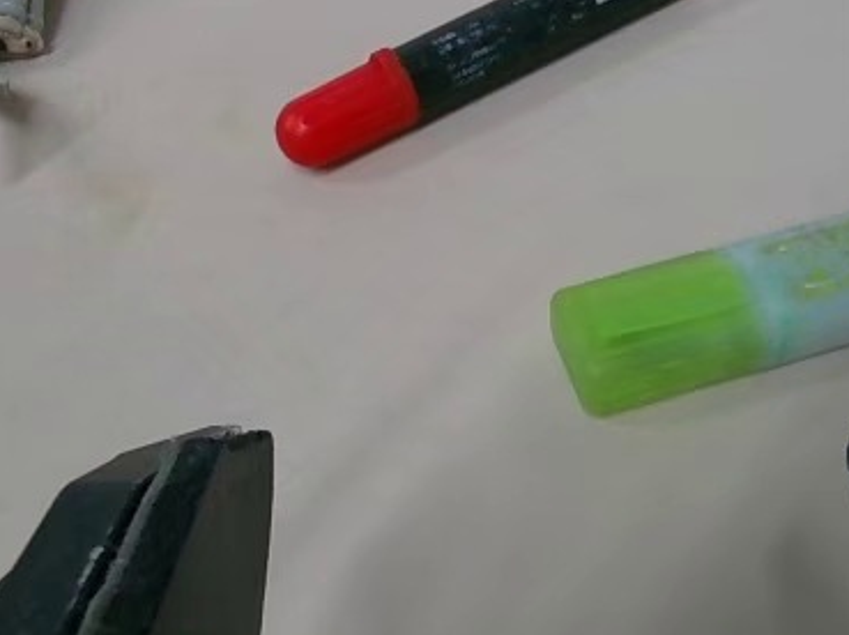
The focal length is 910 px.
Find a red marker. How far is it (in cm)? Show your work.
Pixel: (470, 56)
Edges: (476, 10), (509, 81)
Size in pixels = √((509 − 476)² + (81 − 10)²) = 78 px
Physical size ≈ 1.9 cm
Distance = focal length × physical size / size in pixels = 910 × 1.9 / 78 = 22.2 cm
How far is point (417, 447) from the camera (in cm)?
16.9
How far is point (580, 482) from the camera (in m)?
0.162
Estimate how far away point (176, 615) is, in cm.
6.6
